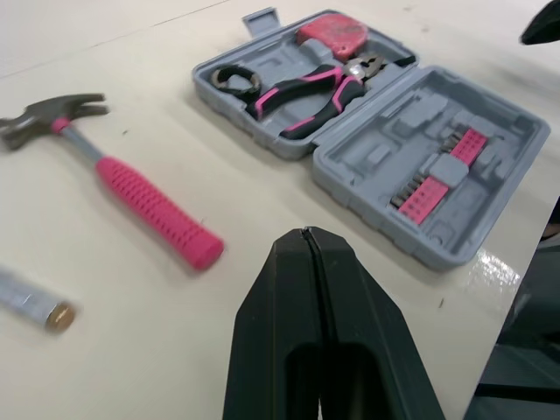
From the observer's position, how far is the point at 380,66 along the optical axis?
0.321m

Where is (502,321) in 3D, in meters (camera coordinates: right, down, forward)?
(0.131, 0.064, 0.194)

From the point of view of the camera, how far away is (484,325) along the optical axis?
0.190 m

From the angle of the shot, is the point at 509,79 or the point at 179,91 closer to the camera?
the point at 179,91

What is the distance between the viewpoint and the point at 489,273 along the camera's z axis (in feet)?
0.692

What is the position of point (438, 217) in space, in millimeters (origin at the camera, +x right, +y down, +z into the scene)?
(106, 4, 222)

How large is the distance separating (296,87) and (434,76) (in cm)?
14.2

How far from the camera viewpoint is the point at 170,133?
24.8 centimetres

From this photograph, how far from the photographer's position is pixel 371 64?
12.56 inches

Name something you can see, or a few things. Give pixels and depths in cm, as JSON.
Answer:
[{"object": "case", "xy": [419, 157], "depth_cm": 25.6}]

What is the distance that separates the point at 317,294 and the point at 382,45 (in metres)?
0.350

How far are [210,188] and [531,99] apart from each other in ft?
1.109

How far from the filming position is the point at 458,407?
16.4 cm

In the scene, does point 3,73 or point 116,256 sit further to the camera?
point 3,73

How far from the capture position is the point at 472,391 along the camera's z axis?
16.9 cm

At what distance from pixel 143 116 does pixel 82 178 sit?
0.069 metres

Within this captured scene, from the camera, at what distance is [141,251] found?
0.624 feet

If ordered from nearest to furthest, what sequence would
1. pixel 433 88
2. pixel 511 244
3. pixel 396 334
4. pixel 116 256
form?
pixel 396 334
pixel 116 256
pixel 511 244
pixel 433 88
